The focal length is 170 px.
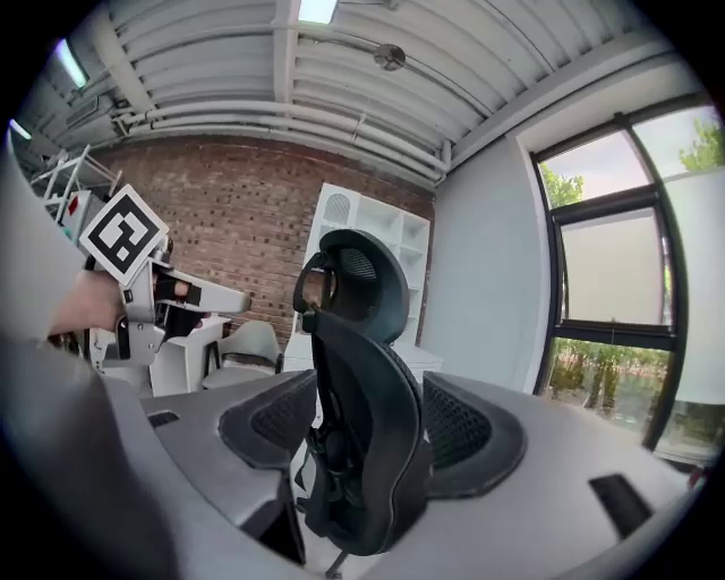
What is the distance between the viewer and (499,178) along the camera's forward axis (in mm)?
1116

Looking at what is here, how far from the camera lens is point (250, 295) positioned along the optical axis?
1298mm

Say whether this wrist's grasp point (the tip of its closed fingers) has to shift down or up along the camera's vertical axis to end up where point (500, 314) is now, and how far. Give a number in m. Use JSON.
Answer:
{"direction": "down", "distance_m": 0.134}

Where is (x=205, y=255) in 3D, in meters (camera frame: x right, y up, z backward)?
(-1.379, 0.288, -1.163)

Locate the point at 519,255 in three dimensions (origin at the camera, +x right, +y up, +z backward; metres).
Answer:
(1.098, 0.235, -0.959)

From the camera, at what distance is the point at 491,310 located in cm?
112.5

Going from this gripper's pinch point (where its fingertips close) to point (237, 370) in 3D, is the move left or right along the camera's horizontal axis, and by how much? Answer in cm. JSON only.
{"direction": "left", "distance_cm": 91.5}

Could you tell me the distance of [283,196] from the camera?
4.552 feet

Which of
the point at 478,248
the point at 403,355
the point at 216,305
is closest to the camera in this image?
the point at 216,305

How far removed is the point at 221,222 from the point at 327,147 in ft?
4.218

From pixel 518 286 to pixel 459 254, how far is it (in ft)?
2.176

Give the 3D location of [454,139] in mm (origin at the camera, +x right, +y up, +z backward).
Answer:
(997, 1639, -1403)

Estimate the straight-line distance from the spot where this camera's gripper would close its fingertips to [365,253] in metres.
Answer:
0.183

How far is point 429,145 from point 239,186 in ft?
6.780

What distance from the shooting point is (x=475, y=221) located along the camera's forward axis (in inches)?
53.60

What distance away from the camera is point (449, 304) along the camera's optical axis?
154.3 cm

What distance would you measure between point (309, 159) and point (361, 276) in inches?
72.08

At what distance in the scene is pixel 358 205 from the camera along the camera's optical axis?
1.396m

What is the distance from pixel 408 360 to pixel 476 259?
3.368ft

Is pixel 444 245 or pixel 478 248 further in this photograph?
pixel 444 245

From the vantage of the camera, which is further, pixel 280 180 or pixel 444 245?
pixel 444 245

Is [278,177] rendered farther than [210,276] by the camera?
Yes

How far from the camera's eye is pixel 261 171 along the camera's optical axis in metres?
1.309

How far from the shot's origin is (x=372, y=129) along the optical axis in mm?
1202

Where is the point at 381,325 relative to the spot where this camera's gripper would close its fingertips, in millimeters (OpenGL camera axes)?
(29, 5, -111)

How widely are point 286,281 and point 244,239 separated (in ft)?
1.741

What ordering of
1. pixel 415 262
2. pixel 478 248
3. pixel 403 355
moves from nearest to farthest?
pixel 403 355 → pixel 478 248 → pixel 415 262
